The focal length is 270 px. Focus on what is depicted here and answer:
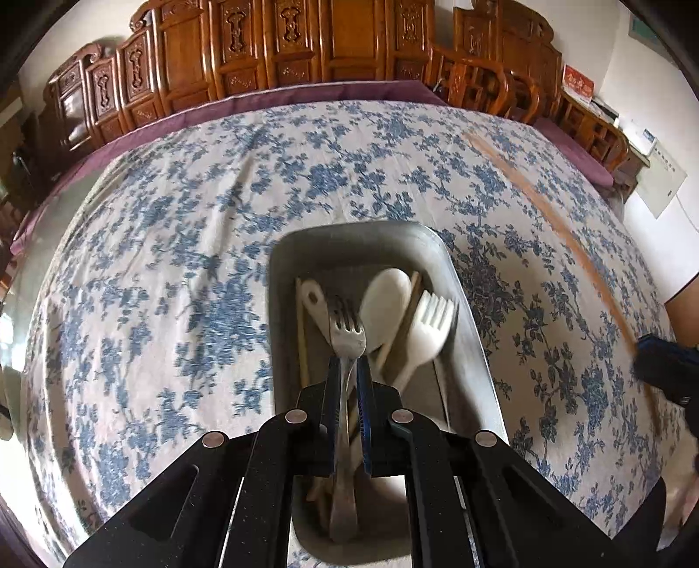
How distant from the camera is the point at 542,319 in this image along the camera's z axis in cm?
21.3

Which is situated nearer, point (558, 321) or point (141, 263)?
point (558, 321)

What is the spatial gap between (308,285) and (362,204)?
127 millimetres

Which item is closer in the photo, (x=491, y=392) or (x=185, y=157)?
(x=491, y=392)

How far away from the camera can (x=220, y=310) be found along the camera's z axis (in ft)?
0.689

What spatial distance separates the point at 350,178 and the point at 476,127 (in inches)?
13.66

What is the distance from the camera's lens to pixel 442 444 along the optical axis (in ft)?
0.216

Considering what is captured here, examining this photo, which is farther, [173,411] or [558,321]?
[558,321]

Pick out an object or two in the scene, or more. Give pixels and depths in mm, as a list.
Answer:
- metal tray (476,350): 145 mm
- white spatula-like handle (315,306): 195 mm
- white spoon (387,302): 196 mm
- metal fork (347,337): 163 mm
- white plastic fork (426,332): 168 mm

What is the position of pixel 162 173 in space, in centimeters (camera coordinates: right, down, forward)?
(-30.1, -19.9, 32.1)

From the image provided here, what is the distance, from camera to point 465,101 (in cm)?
67.0

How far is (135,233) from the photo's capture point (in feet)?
0.841

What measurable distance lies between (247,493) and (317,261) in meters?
0.175

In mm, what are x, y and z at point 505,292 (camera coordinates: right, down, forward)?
(150, -5, 227)

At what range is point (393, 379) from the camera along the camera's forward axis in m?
0.179

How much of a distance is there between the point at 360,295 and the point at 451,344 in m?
0.082

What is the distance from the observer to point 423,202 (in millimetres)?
282

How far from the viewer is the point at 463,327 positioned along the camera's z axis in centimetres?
16.1
